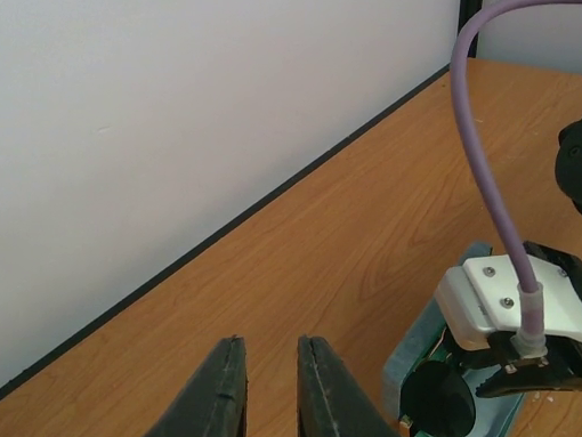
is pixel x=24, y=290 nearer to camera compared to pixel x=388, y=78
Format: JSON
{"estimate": true}
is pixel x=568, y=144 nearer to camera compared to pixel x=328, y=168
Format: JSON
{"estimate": true}
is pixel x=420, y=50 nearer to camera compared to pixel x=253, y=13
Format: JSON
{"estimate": false}
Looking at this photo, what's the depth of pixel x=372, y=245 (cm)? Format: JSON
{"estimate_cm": 52.7}
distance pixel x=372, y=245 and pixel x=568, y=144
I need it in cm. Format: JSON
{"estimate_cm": 31.0}
